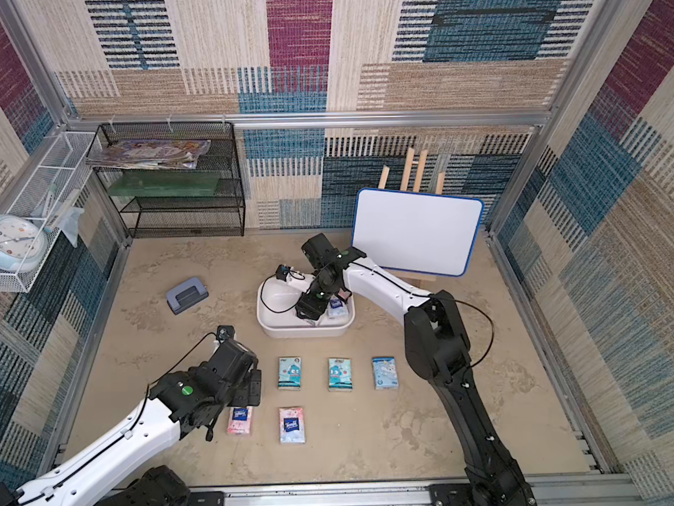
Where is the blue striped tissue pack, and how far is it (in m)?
(385, 373), 0.904 m
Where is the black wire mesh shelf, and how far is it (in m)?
(175, 179), 1.085 m
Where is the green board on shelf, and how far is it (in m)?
(125, 183), 1.031 m
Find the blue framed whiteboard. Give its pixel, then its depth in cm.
(433, 232), 94.9 cm
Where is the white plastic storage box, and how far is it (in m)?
(278, 317), 1.016 m
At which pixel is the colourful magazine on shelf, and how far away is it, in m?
(164, 153), 0.872 m
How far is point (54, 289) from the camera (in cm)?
91.0
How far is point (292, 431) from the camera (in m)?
0.824
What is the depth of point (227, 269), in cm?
115.4
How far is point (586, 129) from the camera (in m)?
0.868
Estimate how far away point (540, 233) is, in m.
1.045
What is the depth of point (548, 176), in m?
1.005
